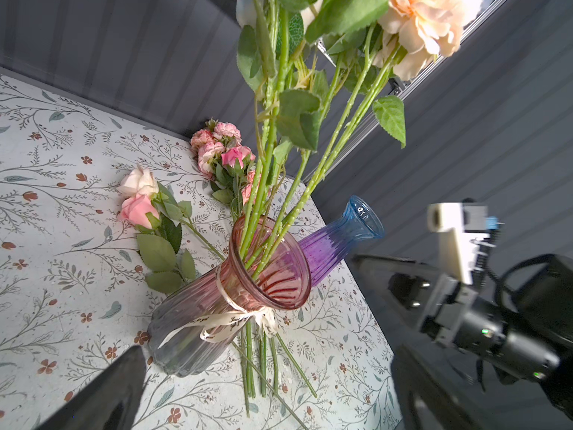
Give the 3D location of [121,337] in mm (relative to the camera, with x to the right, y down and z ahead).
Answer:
(-208, 144, 299)

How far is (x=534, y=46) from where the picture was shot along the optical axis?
663mm

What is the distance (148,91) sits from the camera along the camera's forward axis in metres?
0.544

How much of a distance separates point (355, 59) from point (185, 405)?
400mm

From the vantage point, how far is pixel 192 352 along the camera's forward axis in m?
0.276

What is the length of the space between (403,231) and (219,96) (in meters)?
0.652

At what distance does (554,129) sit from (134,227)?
3.003 ft

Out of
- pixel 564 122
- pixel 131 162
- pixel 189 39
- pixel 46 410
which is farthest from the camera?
pixel 564 122

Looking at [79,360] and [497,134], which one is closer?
[79,360]

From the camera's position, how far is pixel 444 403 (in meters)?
0.071

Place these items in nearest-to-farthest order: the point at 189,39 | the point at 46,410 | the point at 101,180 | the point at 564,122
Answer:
the point at 46,410 < the point at 101,180 < the point at 189,39 < the point at 564,122

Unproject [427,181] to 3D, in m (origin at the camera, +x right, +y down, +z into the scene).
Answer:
(0.416, -0.094, 0.782)

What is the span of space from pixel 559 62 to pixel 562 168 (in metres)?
0.235

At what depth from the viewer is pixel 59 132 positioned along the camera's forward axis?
0.394 m

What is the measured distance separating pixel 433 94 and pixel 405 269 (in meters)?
0.730

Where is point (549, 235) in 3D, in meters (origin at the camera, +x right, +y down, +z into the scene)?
(0.586, 0.044, 0.607)

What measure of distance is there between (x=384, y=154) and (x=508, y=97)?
31.7cm

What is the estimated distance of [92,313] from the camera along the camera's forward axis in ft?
0.957

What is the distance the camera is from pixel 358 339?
64.9 centimetres

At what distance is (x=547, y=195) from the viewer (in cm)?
61.7

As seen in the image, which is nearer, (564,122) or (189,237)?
(189,237)

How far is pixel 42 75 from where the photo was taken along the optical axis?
0.441 m

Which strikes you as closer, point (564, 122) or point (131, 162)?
point (131, 162)
